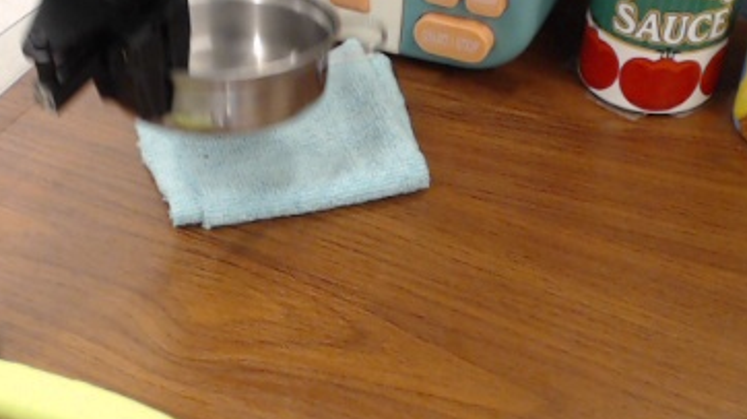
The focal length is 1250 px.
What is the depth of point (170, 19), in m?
0.458
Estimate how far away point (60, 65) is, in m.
0.434
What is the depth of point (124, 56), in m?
0.442
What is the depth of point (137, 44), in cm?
43.9
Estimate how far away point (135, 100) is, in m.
0.464
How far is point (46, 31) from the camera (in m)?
0.417
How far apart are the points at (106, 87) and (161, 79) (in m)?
0.023
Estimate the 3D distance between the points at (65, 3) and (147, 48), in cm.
3.5
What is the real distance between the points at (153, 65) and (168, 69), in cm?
2.7
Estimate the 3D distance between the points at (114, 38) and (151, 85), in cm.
3.1
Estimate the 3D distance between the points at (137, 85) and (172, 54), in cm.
2.6
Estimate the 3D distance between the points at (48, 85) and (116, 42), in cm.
2.9
